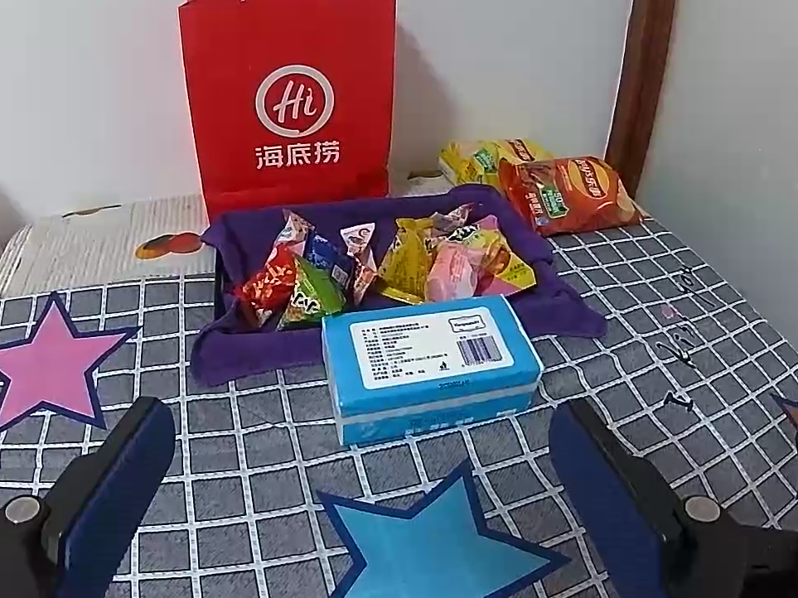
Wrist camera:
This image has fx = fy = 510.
Edge to edge, how wide is the blue box near 428,367? In cm, please. Tell me briefly. In reality, the blue box near 428,367 is 10 cm wide.
how far away is the blue box near 428,367 from the camera in this shot
In cm, please. Use a full sentence. The blue box near 428,367 is at a depth of 36 cm.
Report the point-to-point distance between the purple cloth-lined tray near 225,352 and the red paper bag near 289,71. In cm, please. Use a full sentence. The real-world distance between the purple cloth-lined tray near 225,352 and the red paper bag near 289,71 is approximately 29 cm.
What's the z-distance of the orange chip bag near 557,195 from the camera? In cm, please. Use a full sentence. The distance from the camera to the orange chip bag near 557,195 is 59 cm.
